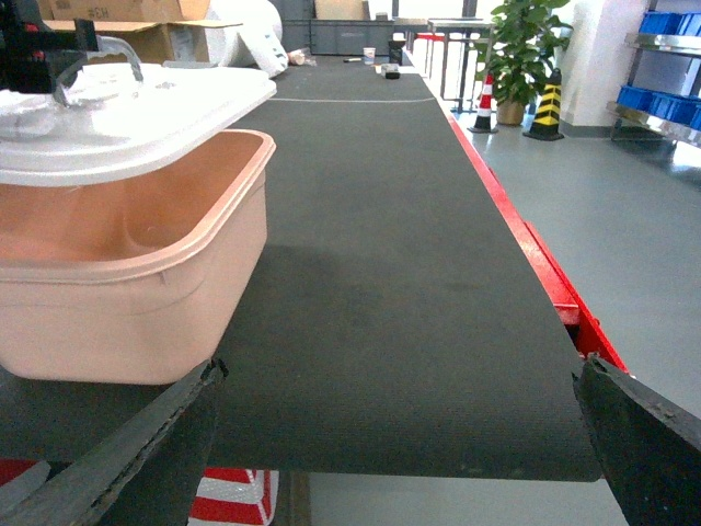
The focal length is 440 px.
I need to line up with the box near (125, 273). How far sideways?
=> It's 16.2 cm left.
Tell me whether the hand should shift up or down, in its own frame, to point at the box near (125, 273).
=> The gripper should go down.
